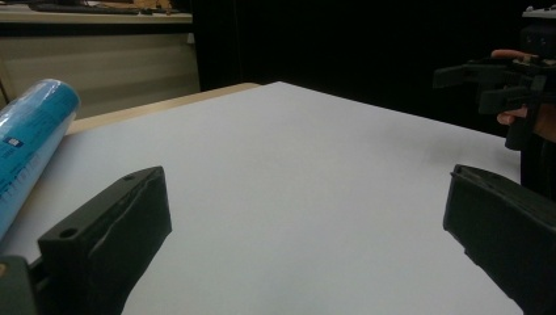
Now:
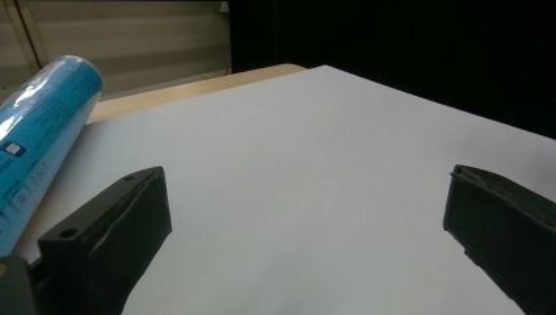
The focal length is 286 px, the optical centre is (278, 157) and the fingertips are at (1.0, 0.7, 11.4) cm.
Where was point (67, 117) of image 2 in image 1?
[52, 124]
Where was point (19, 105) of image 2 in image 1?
[12, 114]
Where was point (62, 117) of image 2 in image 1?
[48, 123]
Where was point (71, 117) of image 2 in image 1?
[55, 125]
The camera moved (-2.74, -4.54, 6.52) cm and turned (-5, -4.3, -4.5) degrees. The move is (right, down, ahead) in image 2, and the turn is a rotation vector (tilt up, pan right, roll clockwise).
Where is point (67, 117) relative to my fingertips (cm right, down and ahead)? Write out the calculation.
Same point in image 1: (52, 124)
Lens distortion: small
Corrected for the turn = (52, 124) rotated by (5, 4.3, 4.5) degrees = (86, 85)
Shift in y = 85 - 117 = -32 px
Pixels from centre = 85 - 157 = -72 px
Depth = (focal length * move down - pixels from centre * move ahead) / shift = (286 * (-4.54) - (-72) * 6.52) / (-32) = (-1298.44 - (-469.44)) / (-32) = -829 / (-32) = 25.9 cm
Right of the camera ≈ -19.3 cm
Down from the camera ≈ -3.7 cm
Offset = (right, down, depth) - fingertips = (-19.3, -3.7, 25.9) - (1.0, 0.7, 11.4) = (-20.3, -4.4, 14.5) cm
Between the fingers? no
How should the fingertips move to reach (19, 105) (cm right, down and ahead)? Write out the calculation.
Same point in image 1: (12, 114)
Lens distortion: small
Corrected for the turn = (12, 114) rotated by (5, 4.3, 4.5) degrees = (50, 72)
Shift in y = 72 - 105 = -33 px
Pixels from centre = 72 - 157 = -85 px
Depth = (focal length * move down - pixels from centre * move ahead) / shift = (286 * (-4.54) - (-85) * 6.52) / (-33) = (-1298.44 - (-554.2)) / (-33) = -744.24 / (-33) = 22.6 cm
Right of the camera ≈ -20.7 cm
Down from the camera ≈ -4.2 cm
Offset = (right, down, depth) - fingertips = (-20.7, -4.2, 22.6) - (1.0, 0.7, 11.4) = (-21.7, -4.9, 11.2) cm
Between the fingers? no
